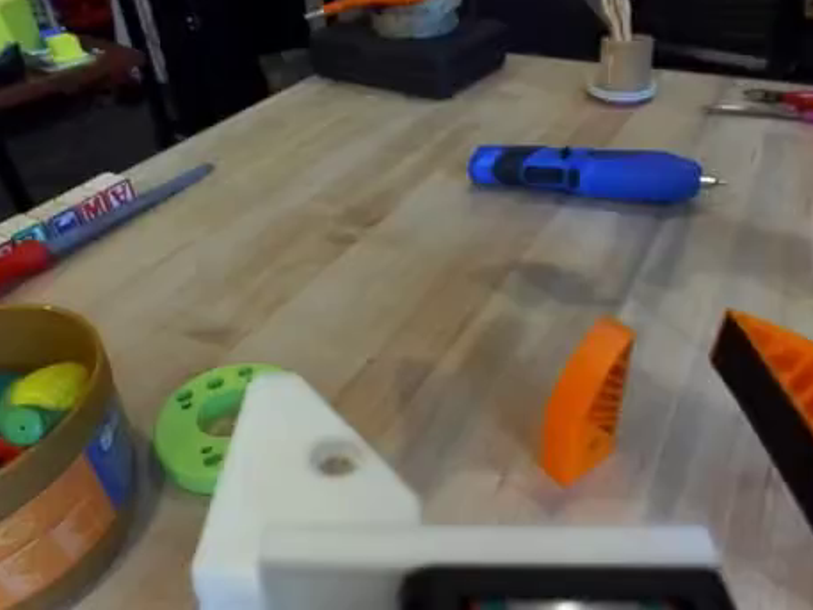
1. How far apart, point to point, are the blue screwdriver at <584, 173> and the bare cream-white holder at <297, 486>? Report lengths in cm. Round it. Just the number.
48
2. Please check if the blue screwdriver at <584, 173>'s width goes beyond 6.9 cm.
no
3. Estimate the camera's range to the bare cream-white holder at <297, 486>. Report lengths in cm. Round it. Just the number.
15
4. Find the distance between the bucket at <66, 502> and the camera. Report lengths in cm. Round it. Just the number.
28
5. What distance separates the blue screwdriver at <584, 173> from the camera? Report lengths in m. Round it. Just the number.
0.57
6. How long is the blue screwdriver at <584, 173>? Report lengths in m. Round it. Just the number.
0.23
